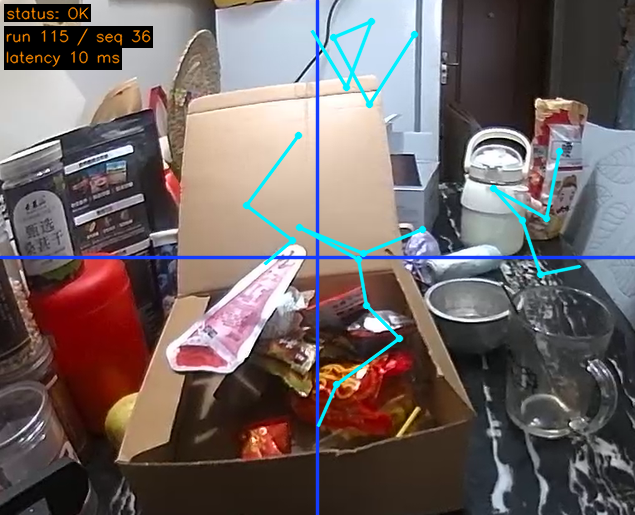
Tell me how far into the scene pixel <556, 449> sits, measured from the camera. 36.7cm.
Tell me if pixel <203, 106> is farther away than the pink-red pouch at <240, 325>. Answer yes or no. Yes.
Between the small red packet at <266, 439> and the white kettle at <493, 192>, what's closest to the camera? The small red packet.
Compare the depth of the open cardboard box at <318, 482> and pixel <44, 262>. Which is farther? Pixel <44, 262>.
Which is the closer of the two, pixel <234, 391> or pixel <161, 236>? Pixel <234, 391>.
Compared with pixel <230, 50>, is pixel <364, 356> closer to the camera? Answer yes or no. Yes.
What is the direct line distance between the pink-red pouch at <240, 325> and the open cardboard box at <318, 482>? 15.1cm.
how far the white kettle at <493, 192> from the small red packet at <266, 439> 49.2cm.
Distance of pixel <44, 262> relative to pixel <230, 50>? 89.2cm.
